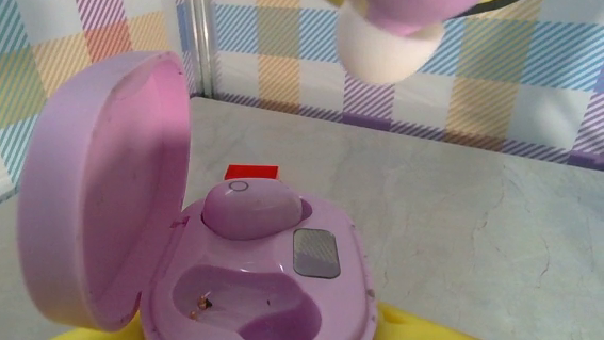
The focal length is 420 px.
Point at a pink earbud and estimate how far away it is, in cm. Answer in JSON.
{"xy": [243, 208], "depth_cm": 8.2}
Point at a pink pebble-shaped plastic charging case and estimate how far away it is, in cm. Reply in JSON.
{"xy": [247, 281], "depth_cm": 7.3}
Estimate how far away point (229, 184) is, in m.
0.087
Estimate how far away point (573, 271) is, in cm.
38.4
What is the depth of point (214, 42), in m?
0.836
